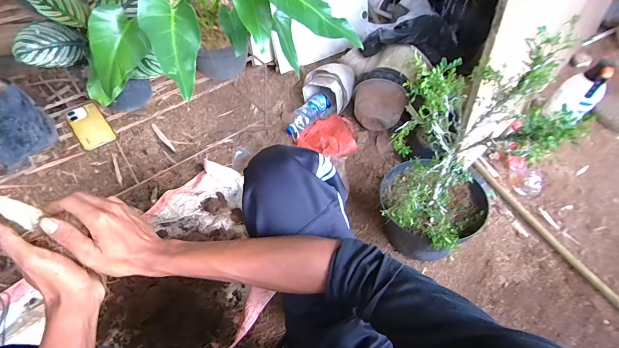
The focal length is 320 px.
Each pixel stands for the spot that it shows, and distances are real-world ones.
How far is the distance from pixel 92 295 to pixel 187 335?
457 mm

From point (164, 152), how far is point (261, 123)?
15.21 inches

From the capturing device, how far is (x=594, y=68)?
1222 mm

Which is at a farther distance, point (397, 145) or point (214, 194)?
point (214, 194)

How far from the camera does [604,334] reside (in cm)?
78.8

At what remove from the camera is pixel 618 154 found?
119.6cm

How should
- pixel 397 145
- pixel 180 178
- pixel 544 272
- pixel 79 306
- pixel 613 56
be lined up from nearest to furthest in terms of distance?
pixel 79 306, pixel 397 145, pixel 544 272, pixel 180 178, pixel 613 56

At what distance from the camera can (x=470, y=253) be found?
94.3 centimetres

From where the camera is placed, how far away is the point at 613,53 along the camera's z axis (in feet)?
5.109

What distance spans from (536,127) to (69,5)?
3.189 feet

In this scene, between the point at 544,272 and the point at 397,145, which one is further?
the point at 544,272

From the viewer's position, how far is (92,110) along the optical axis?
2.820 ft

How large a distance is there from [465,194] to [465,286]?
25.4 centimetres

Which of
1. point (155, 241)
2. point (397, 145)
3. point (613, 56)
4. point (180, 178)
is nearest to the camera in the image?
point (155, 241)

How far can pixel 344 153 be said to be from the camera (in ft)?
3.926

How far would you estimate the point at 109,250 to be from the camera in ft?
1.197

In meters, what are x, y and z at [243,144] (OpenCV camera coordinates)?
(-0.259, -0.117, 1.227)

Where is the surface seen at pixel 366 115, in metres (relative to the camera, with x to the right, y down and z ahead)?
(0.216, -0.222, 1.200)

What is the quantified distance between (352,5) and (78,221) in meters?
1.624

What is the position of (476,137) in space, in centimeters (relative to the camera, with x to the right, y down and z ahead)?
(52.8, -11.6, 99.6)

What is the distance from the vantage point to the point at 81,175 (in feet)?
3.590

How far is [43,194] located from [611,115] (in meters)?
2.158

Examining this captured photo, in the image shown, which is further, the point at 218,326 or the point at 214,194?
the point at 214,194
